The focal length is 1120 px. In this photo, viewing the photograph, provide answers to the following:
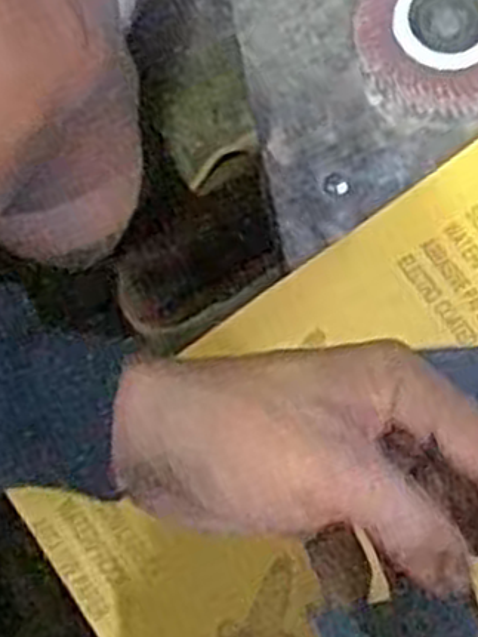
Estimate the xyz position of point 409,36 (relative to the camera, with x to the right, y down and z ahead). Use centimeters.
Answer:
(7.8, -13.0, 50.5)

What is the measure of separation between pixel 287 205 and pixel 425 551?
0.201m

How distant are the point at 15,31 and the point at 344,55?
0.156 metres

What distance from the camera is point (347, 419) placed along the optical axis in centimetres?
33.6

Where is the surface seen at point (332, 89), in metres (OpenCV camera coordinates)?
(0.043, -0.105, 0.509)

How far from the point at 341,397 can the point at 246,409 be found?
0.096ft

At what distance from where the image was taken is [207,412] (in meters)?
0.339

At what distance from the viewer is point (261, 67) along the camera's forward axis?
0.515m

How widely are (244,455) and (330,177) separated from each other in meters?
0.199

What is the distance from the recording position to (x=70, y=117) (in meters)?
0.485

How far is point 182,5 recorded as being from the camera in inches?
39.48

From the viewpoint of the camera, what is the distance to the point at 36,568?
837 mm

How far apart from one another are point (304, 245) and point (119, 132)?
0.124m

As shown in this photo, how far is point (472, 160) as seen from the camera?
48.8 cm

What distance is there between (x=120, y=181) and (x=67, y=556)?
0.206 m

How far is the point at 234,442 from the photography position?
13.16 inches

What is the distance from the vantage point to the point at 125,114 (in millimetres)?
563

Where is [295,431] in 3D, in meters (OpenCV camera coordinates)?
(0.017, 0.033, 0.333)
